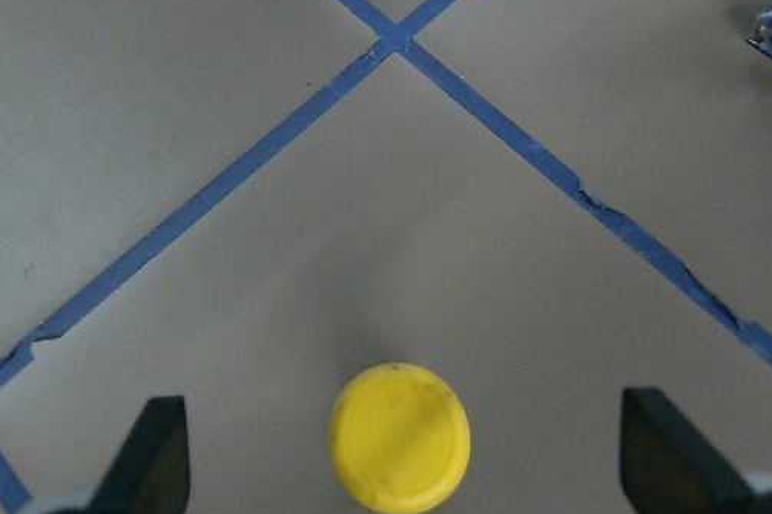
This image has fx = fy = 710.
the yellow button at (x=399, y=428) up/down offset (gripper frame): down: 0.021 meters
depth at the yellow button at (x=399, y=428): 0.194 meters
